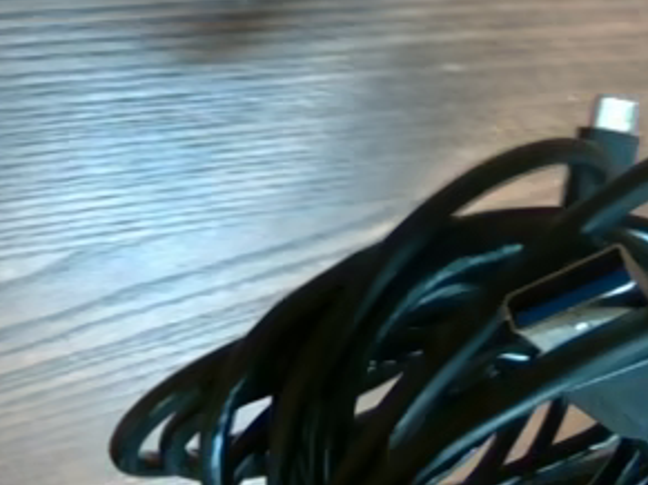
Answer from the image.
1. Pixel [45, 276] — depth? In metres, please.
0.223 metres
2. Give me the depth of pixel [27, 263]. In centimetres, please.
21.8 centimetres
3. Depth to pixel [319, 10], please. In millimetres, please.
189 millimetres
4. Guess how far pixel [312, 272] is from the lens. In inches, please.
9.8 inches
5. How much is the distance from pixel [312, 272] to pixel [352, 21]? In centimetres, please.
8.9 centimetres
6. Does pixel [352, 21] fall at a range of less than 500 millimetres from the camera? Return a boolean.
true
